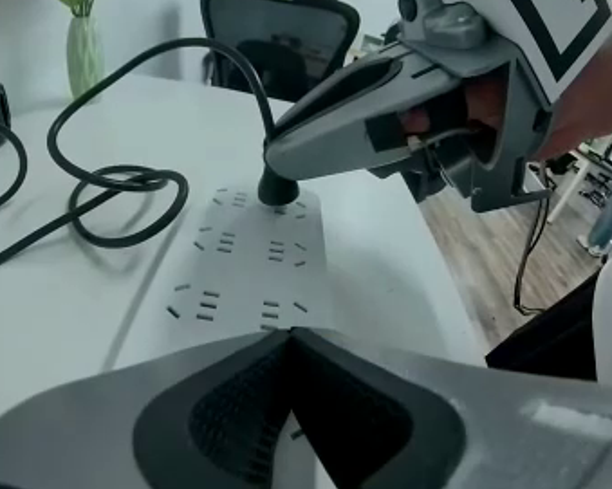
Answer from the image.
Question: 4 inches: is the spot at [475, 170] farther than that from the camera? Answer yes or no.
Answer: yes

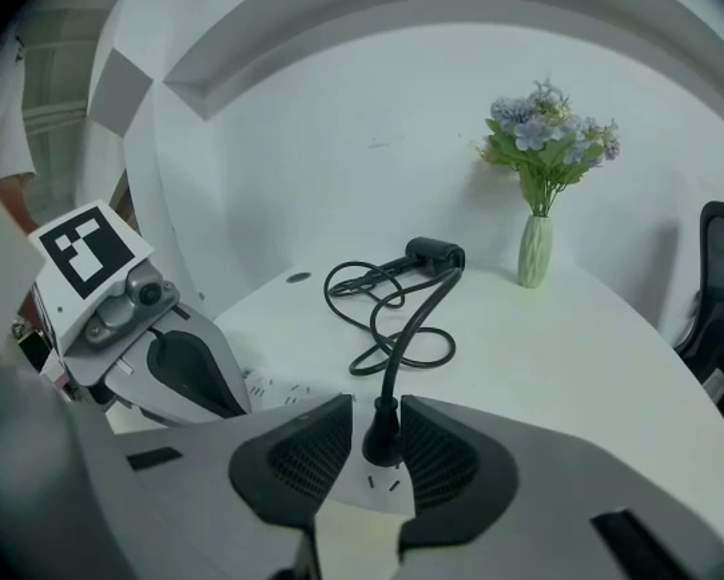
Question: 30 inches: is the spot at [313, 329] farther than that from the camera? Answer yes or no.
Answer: no

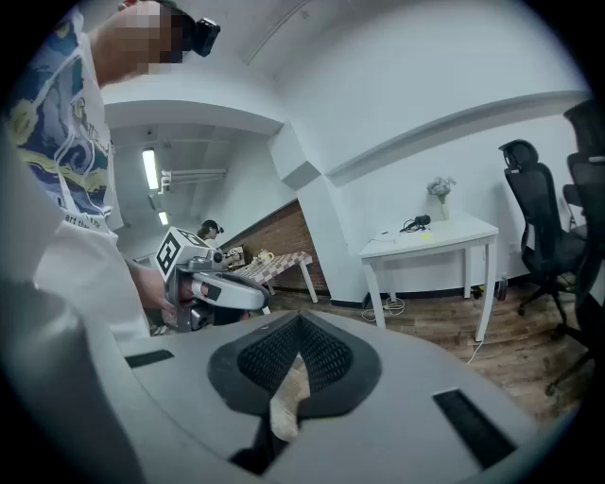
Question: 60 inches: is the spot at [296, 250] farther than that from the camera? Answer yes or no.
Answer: yes

